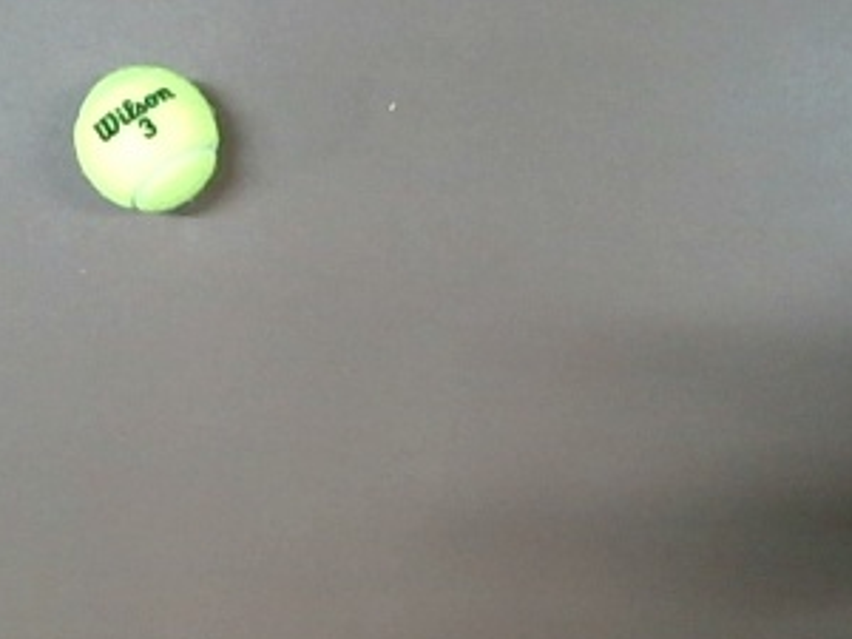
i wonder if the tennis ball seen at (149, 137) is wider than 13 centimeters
no
